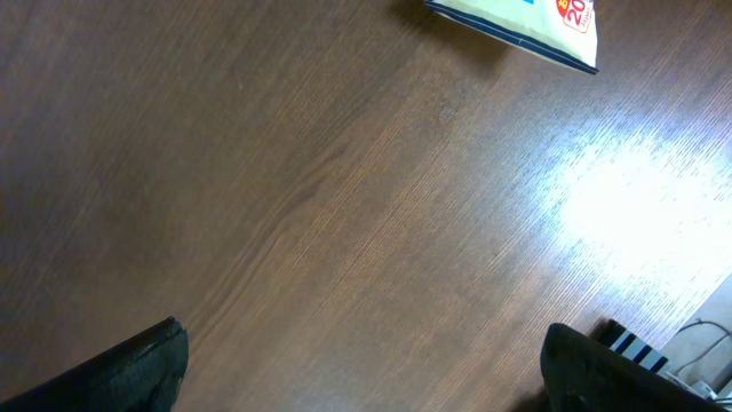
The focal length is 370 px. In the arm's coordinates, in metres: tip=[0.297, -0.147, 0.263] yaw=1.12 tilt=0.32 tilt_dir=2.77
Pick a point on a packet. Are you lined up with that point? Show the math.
Packet: pixel (547, 26)
Going straight down, the gripper lands at: (371, 210)
Gap right in the picture ≈ 0.130 m
Gap up in the picture ≈ 0.147 m
Picture right, in the arm's axes = (cos(yaw), sin(yaw)) = (cos(1.12), sin(1.12)) = (0.436, 0.900)
Picture up, in the arm's axes = (-sin(yaw), cos(yaw)) = (-0.900, 0.436)
Move = gap right * picture right + gap up * picture up = 0.130 * (0.436, 0.900) + 0.147 * (-0.900, 0.436) = (-0.076, 0.181) m
New position = tip + move = (0.297, -0.147) + (-0.076, 0.181) = (0.221, 0.034) m
Length of the move = sqrt((-0.076)^2 + 0.181^2) = 0.196 m
Lined up (within 0.02 m)? 0.196 >= 0.02, so no
